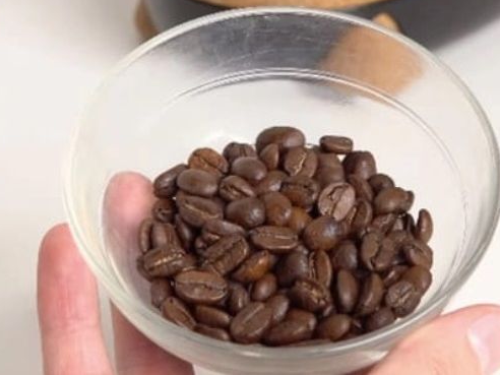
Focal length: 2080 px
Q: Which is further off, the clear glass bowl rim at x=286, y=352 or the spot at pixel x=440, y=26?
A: The spot at pixel x=440, y=26
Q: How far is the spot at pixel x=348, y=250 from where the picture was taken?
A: Approx. 49.7 centimetres
